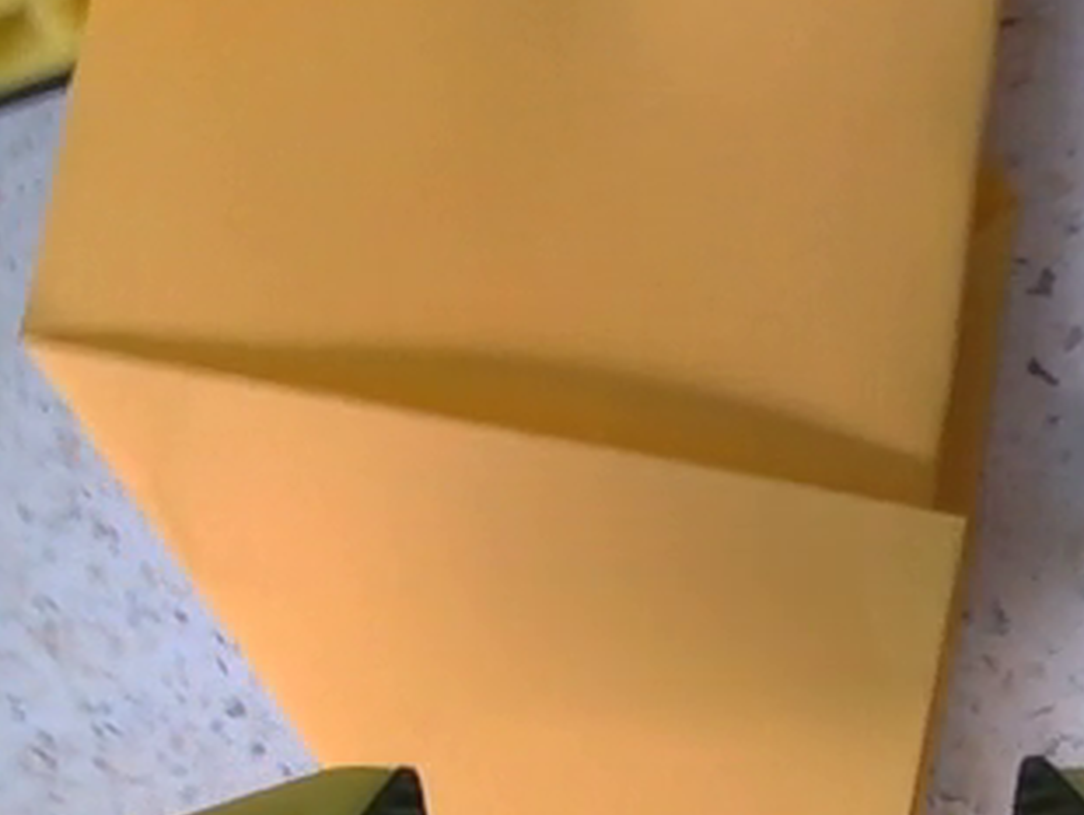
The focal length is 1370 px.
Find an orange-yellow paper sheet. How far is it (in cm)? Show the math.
Pixel: (505, 278)
Endpoints: (37, 281), (981, 393)
Apparent size = sqrt((981 - 37)^2 + (393 - 281)^2) = 951 px
Physical size ≈ 10.6 cm
Distance = focal length * physical size / apparent size = 1370 * 10.6 / 951 = 15.3 cm
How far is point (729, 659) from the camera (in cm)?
14.1
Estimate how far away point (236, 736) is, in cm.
22.5
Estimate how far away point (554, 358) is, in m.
0.14
